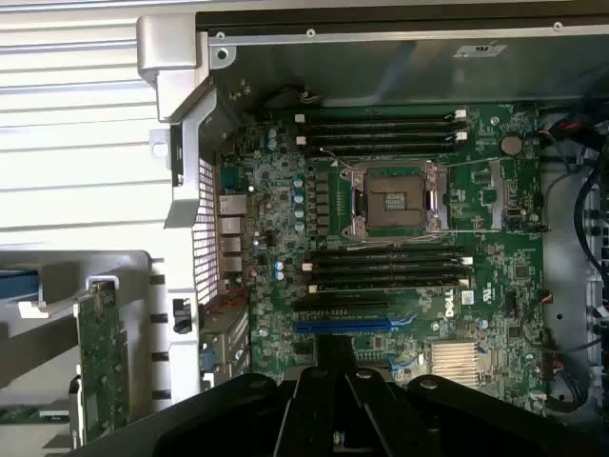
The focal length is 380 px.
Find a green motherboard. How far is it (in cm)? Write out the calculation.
Pixel: (394, 216)
Edge pixels: (230, 265), (541, 257)
Size in pixels = sqrt((541 - 230)^2 + (265 - 257)^2) = 311 px
Real size ≈ 29.6 cm
Depth = focal length * real size / size in pixels = 380 * 29.6 / 311 = 36.2 cm
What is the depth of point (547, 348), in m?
0.359
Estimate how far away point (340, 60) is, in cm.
26.1
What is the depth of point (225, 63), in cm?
20.9
